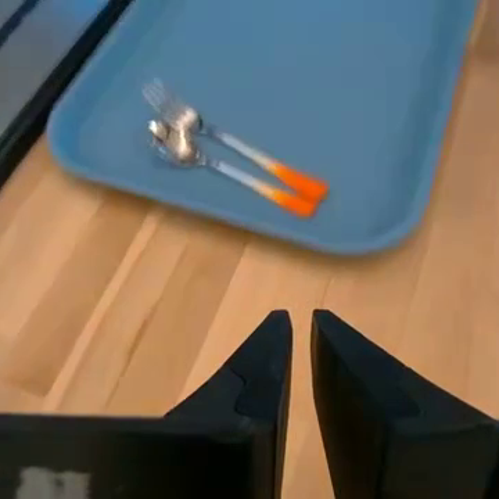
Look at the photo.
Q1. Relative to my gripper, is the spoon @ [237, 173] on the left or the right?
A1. left

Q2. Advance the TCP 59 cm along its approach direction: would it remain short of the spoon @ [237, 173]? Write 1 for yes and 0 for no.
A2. 0

